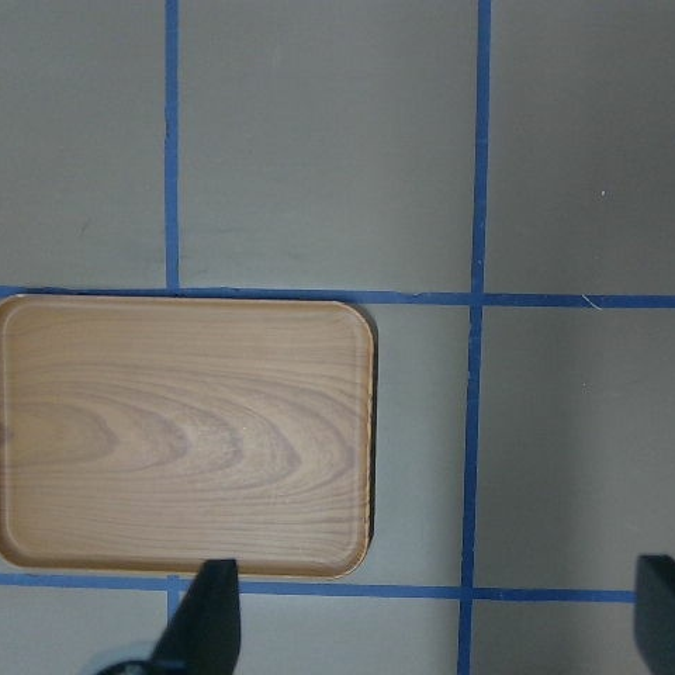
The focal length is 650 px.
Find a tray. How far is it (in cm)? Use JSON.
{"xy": [170, 435], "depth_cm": 53.0}
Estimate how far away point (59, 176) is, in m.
0.518
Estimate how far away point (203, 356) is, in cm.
52.5
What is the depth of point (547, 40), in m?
0.503
